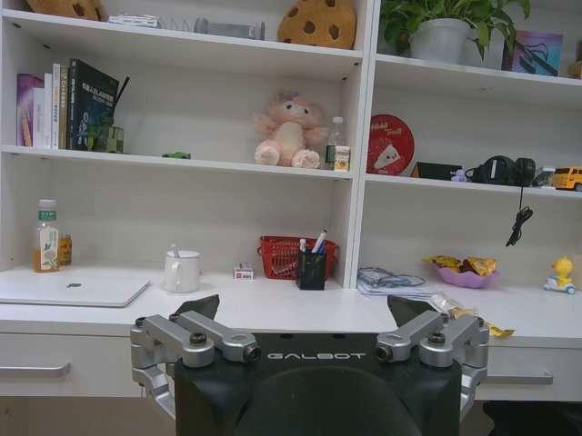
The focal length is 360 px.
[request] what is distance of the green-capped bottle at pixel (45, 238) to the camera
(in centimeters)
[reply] It's 98.3 cm away.
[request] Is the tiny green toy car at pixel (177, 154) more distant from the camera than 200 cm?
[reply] No.
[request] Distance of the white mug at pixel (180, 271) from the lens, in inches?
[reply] 35.1 in or so.
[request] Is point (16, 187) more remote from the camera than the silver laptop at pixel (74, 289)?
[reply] Yes.
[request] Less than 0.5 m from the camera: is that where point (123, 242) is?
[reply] No.
